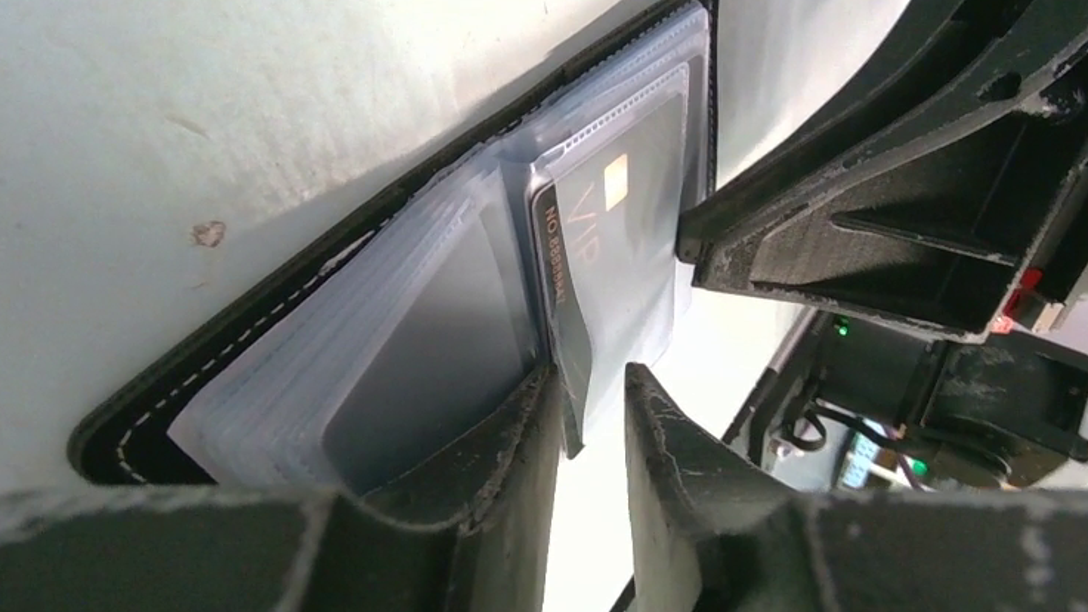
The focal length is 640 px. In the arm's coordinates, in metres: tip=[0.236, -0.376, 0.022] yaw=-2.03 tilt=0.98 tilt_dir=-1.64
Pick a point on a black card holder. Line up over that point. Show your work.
Black card holder: at (121, 448)
Spot straight below the gripper: (568, 367)
Error right in the image ≈ -0.082 m
Error up in the image ≈ 0.034 m (as if seen from straight overhead; perspective puts the point's pixel below the landing spot)
Image right, in the arm's axes = (cos(yaw), sin(yaw)) = (cos(-2.03), sin(-2.03)) = (-0.443, -0.896)
Image up, in the arm's axes = (-sin(yaw), cos(yaw)) = (0.896, -0.443)
Move = error right · image right + error up · image up = -0.082 · (-0.443, -0.896) + 0.034 · (0.896, -0.443) = (0.067, 0.058) m
Goal = tip + move = (0.236, -0.376) + (0.067, 0.058) = (0.303, -0.318) m
Distance to move = √(0.067² + 0.058²) = 0.089 m
Lined up already (within 0.02 m)? 0.089 ≥ 0.02, so no
